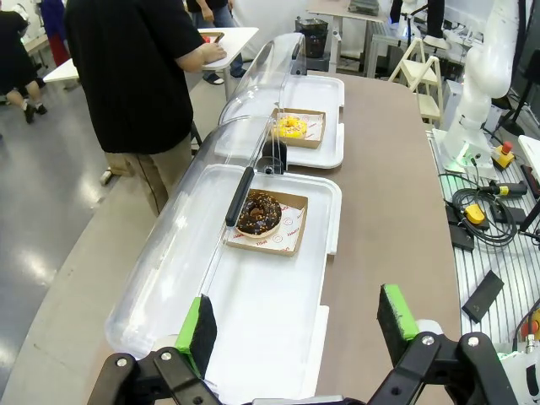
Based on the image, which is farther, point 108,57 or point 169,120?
point 169,120

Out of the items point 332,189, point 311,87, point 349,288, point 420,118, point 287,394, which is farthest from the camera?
point 311,87

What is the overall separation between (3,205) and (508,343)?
301.4 centimetres

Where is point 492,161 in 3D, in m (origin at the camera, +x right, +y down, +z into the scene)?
(0.815, -0.163, 0.901)

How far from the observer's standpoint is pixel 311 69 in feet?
7.70

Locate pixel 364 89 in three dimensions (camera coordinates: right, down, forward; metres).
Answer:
(0.321, -0.396, 0.950)

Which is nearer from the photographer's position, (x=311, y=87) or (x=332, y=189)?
(x=332, y=189)

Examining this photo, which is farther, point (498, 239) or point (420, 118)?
point (420, 118)

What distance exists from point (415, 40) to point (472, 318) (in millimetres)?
1800

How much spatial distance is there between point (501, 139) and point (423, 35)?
4.092ft

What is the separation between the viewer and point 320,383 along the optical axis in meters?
0.39

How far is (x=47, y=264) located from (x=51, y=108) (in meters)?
2.25

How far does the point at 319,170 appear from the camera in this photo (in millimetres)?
681

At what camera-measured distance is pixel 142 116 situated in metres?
0.76

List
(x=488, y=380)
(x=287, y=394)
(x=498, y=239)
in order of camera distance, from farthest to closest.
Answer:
(x=498, y=239) > (x=287, y=394) > (x=488, y=380)

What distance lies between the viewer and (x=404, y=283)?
0.49m

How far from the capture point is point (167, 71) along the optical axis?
71.3cm

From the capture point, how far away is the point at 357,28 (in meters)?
2.84

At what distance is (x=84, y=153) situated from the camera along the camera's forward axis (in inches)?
84.57

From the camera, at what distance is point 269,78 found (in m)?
0.63

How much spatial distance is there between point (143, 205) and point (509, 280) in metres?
1.84

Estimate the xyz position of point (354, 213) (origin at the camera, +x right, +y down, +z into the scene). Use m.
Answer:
(0.173, 0.014, 0.601)

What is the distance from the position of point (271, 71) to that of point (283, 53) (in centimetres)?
11.0
